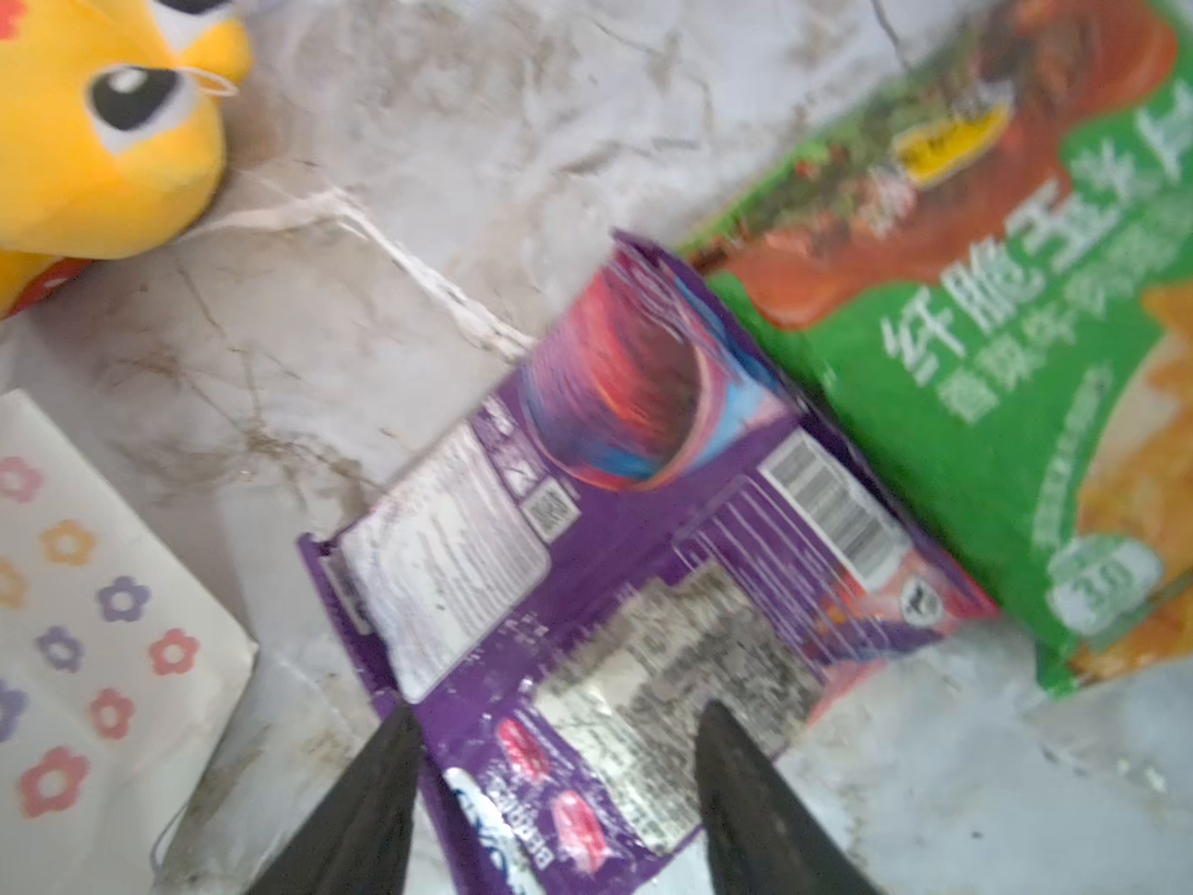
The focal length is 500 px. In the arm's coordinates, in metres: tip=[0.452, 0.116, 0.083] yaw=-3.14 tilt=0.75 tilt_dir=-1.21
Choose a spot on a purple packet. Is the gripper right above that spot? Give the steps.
Purple packet: pixel (627, 543)
Spot straight below the gripper: (595, 688)
Error right in the picture ~ 0.009 m
Error up in the picture ~ 0.034 m
Picture right, in the arm's axes = (cos(yaw), sin(yaw)) = (cos(-3.14), sin(-3.14)) = (-1.000, -0.002)
Picture up, in the arm's axes = (-sin(yaw), cos(yaw)) = (0.002, -1.000)
Move = error right * picture right + error up * picture up = 0.009 * (-1.000, -0.002) + 0.034 * (0.002, -1.000) = (-0.009, -0.034) m
Goal = tip + move = (0.452, 0.116) + (-0.009, -0.034) = (0.443, 0.082) m
Length of the move = sqrt((-0.009)**2 + (-0.034)**2) = 0.035 m
Lined up (within 0.02 m)? 0.035 >= 0.02, so no
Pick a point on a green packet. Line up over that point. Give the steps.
Green packet: pixel (1015, 349)
Spot straight below the gripper: (595, 688)
Error right in the picture ~ 0.098 m
Error up in the picture ~ 0.073 m
Picture right, in the arm's axes = (cos(yaw), sin(yaw)) = (cos(-3.14), sin(-3.14)) = (-1.000, -0.002)
Picture up, in the arm's axes = (-sin(yaw), cos(yaw)) = (0.002, -1.000)
Move = error right * picture right + error up * picture up = 0.098 * (-1.000, -0.002) + 0.073 * (0.002, -1.000) = (-0.098, -0.073) m
Goal = tip + move = (0.452, 0.116) + (-0.098, -0.073) = (0.354, 0.043) m
Length of the move = sqrt((-0.098)**2 + (-0.073)**2) = 0.122 m
Already lined up (within 0.02 m)? 0.122 >= 0.02, so no
